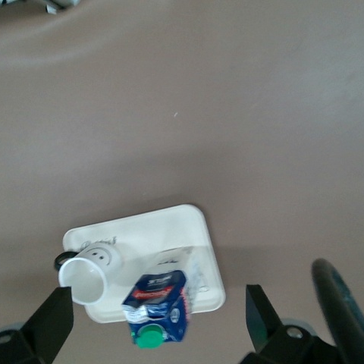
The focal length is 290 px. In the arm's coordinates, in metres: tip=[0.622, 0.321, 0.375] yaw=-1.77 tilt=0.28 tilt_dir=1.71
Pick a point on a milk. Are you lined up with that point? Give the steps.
Milk: at (158, 307)
Spot straight below the gripper: (226, 173)
Gap right in the picture: about -0.063 m
Gap up in the picture: about -0.140 m
Picture right, in the arm's axes = (cos(yaw), sin(yaw)) = (cos(-1.77), sin(-1.77)) = (-0.198, -0.980)
Picture up, in the arm's axes = (-sin(yaw), cos(yaw)) = (0.980, -0.198)
Move = gap right * picture right + gap up * picture up = -0.063 * (-0.198, -0.980) + (-0.140) * (0.980, -0.198) = (-0.125, 0.089) m
Goal = tip + move = (0.622, 0.321) + (-0.125, 0.089) = (0.497, 0.410) m
Length of the move = sqrt((-0.125)^2 + 0.089^2) = 0.153 m
Lined up (within 0.02 m)? 0.153 >= 0.02, so no
